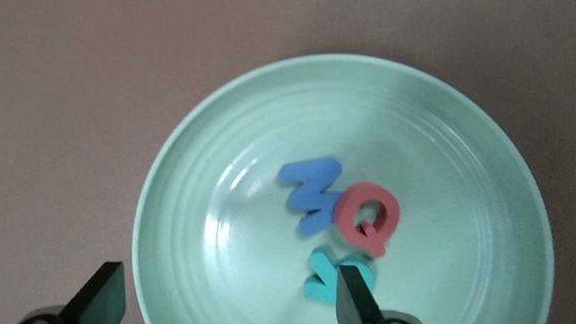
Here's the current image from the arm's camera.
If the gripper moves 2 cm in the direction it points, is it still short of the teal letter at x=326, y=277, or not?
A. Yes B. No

A

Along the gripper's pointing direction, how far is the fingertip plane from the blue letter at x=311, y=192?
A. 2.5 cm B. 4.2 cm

B

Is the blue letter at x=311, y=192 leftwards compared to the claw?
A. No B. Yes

A

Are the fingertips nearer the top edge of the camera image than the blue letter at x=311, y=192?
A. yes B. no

B

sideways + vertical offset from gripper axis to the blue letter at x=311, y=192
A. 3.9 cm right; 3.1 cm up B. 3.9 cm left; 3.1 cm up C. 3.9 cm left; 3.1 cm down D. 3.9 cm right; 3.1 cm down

A

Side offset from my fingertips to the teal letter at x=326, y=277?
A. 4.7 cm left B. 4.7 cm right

B

